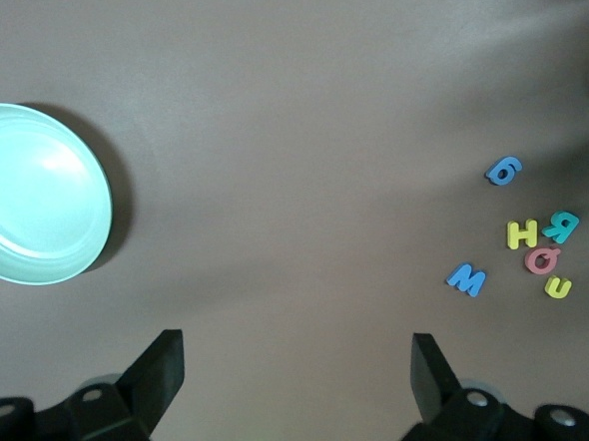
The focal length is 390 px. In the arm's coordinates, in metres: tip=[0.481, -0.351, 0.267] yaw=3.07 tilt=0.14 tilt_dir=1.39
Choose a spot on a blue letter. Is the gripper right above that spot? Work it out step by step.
Blue letter: pixel (462, 278)
Going straight down, the gripper lands at: (317, 207)
Offset right in the picture ≈ 0.166 m
Offset up in the picture ≈ -0.087 m
Picture right, in the arm's axes = (cos(yaw), sin(yaw)) = (cos(3.07), sin(3.07)) = (-0.997, 0.072)
Picture up, in the arm's axes = (-sin(yaw), cos(yaw)) = (-0.072, -0.997)
Move = offset right × picture right + offset up × picture up = 0.166 × (-0.997, 0.072) + (-0.087) × (-0.072, -0.997) = (-0.159, 0.099) m
New position = tip + move = (0.481, -0.351) + (-0.159, 0.099) = (0.322, -0.252) m
Length of the move = √((-0.159)² + 0.099²) = 0.187 m
Lined up (within 0.02 m)? 0.187 ≥ 0.02, so no
